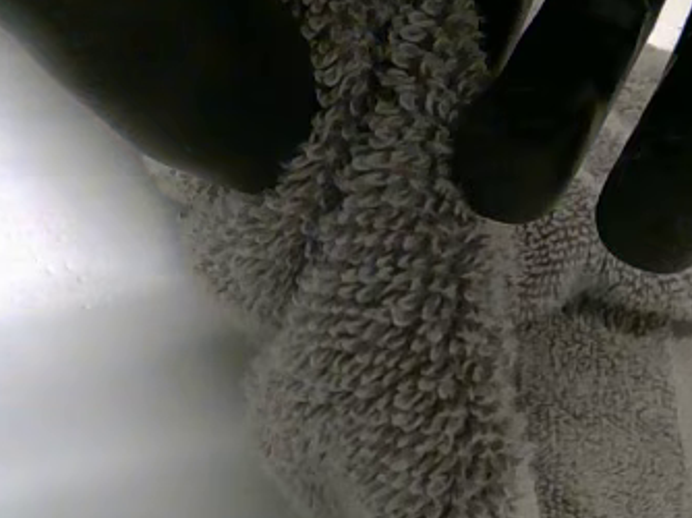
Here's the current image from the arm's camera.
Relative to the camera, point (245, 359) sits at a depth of 16.7 cm.
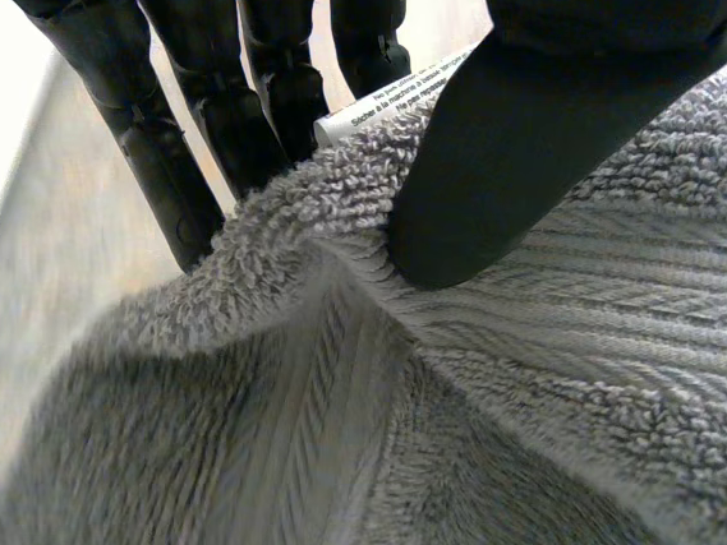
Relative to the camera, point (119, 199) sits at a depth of 61.6 cm.
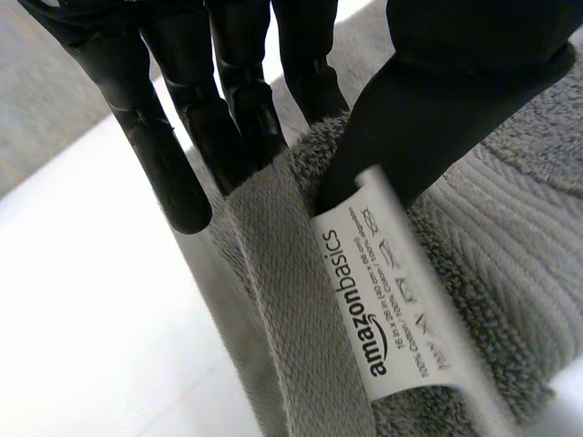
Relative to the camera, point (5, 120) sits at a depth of 51.5 cm.
